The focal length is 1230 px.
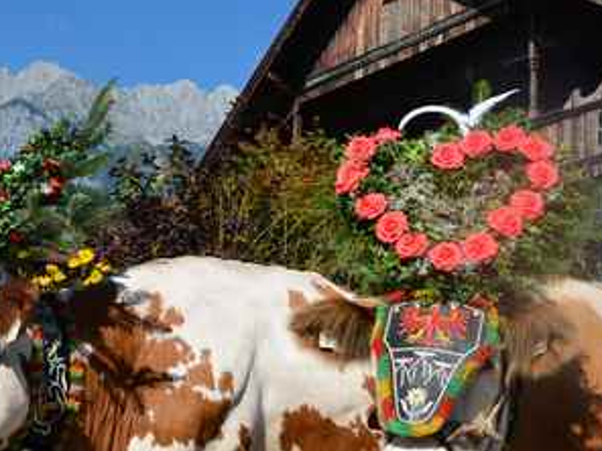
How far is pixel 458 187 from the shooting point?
161 inches

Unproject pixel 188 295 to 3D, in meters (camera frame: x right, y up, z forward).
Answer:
(-0.42, -0.27, 4.75)

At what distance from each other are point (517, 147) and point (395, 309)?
0.73m

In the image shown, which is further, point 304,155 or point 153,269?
point 304,155

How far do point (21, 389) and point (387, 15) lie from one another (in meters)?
21.7

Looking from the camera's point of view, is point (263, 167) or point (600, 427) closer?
point (600, 427)

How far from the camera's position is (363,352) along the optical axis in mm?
4464

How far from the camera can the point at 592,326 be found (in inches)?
174

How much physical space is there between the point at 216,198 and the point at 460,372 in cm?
1086

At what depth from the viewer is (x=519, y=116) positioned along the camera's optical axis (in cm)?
428

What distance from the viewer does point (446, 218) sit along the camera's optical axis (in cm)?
403

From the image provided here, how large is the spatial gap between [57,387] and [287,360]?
81cm

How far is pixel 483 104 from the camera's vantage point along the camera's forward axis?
14.2 ft

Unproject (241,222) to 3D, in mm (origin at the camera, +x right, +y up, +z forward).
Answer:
(-629, 25, 13539)

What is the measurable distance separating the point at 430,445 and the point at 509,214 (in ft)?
2.72

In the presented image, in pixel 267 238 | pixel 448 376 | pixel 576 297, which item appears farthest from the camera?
pixel 267 238

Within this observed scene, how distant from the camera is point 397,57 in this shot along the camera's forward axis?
24584mm

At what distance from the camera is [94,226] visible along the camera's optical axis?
4934 mm

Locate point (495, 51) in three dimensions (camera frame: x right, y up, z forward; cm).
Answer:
(381, 343, 2419)

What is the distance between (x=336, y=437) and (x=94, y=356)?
0.91 meters

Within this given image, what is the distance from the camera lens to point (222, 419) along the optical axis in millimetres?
4382

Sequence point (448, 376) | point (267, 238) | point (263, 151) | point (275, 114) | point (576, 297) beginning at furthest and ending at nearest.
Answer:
1. point (275, 114)
2. point (263, 151)
3. point (267, 238)
4. point (576, 297)
5. point (448, 376)

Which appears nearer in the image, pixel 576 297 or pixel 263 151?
pixel 576 297
